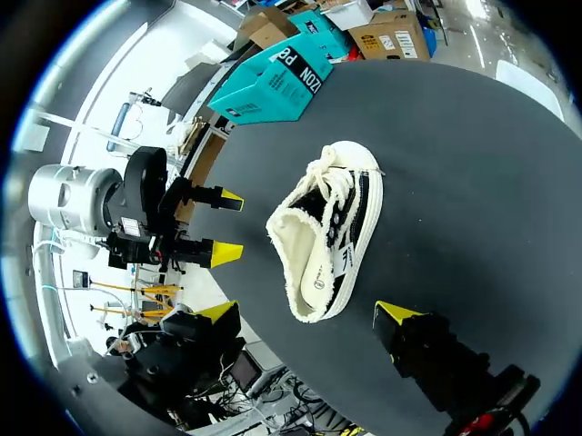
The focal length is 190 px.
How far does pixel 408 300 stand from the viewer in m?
0.205

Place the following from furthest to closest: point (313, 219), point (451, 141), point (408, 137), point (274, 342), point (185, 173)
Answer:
1. point (185, 173)
2. point (274, 342)
3. point (408, 137)
4. point (451, 141)
5. point (313, 219)

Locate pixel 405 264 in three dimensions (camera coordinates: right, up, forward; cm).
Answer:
(13.1, -4.3, 21.9)

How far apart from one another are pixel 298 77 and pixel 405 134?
0.284 meters

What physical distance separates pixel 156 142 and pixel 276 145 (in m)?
2.670

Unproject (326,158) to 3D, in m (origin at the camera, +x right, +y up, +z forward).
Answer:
(0.027, 0.088, 0.219)

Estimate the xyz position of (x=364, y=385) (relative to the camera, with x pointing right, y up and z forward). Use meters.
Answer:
(0.088, -0.224, 0.200)

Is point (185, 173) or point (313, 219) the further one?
point (185, 173)

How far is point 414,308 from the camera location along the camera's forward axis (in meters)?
0.198

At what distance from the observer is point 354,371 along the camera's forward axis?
0.706 feet

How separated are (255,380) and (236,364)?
166 mm

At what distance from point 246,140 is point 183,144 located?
0.937 metres

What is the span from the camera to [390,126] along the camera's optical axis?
0.879ft

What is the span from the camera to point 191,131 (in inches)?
41.35

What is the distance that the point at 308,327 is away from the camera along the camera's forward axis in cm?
27.6

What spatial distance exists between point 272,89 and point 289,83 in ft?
0.166

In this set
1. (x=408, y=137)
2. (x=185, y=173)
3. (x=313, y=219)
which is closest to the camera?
(x=313, y=219)

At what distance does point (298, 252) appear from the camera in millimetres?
247

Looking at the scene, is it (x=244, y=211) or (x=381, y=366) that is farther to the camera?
(x=244, y=211)

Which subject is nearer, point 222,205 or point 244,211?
point 222,205

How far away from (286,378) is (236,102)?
1345 millimetres

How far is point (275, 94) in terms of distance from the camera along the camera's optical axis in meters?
0.330

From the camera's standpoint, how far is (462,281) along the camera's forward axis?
16.9 cm
